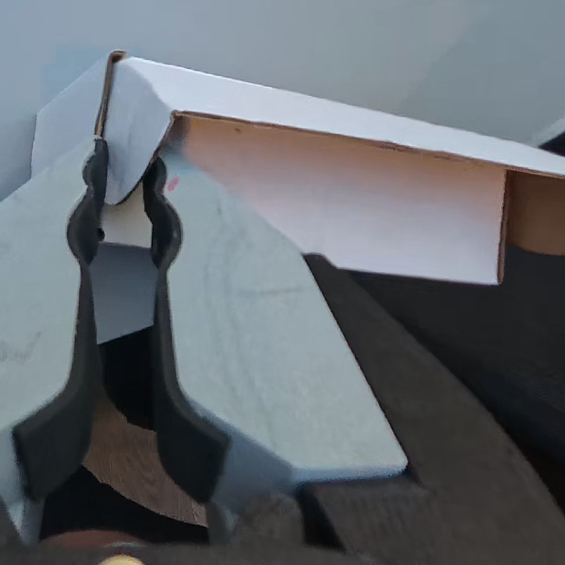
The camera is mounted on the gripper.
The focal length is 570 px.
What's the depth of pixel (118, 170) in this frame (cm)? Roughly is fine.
13cm from the camera.
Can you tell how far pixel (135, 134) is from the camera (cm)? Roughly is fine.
It's about 12cm away.
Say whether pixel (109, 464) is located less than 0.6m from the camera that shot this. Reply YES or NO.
NO
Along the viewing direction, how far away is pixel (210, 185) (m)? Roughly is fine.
About 0.11m.
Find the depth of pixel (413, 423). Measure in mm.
79mm.
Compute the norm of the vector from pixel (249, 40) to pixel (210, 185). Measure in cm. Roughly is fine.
21cm
